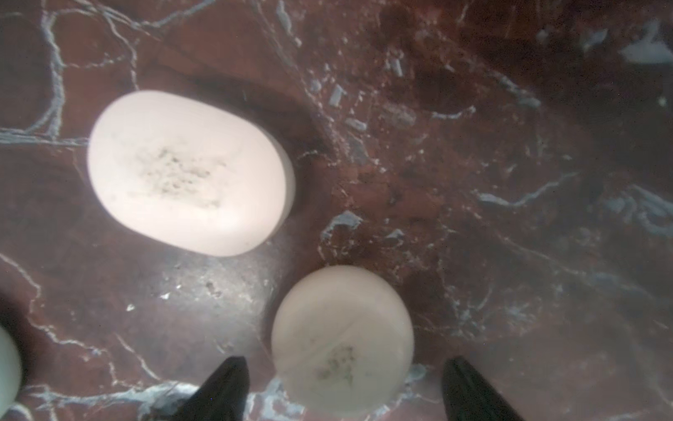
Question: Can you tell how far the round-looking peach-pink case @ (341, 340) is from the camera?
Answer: Roughly 90 millimeters

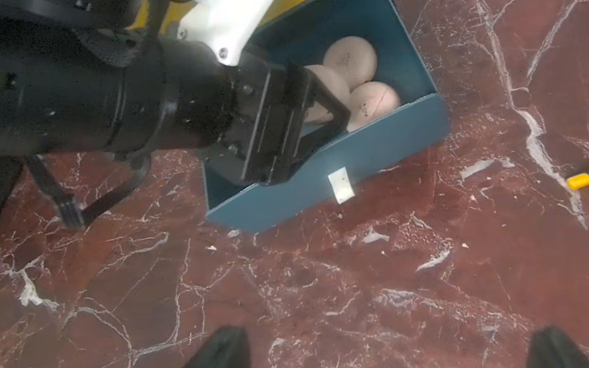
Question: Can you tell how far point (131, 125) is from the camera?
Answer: Roughly 210 millimeters

